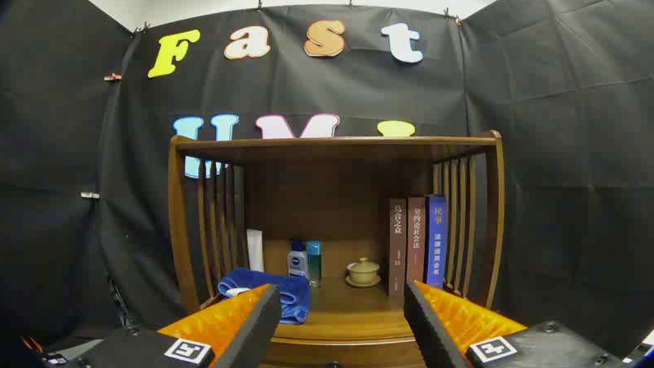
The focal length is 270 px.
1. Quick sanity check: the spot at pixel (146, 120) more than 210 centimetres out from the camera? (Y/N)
N
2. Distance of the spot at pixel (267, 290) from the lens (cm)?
13.8 centimetres
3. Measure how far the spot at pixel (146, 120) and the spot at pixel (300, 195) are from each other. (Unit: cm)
95.1 centimetres
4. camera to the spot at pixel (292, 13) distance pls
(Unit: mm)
1124 millimetres
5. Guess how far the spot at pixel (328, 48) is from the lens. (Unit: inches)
43.8 inches
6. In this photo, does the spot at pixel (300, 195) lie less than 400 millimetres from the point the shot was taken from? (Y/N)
N
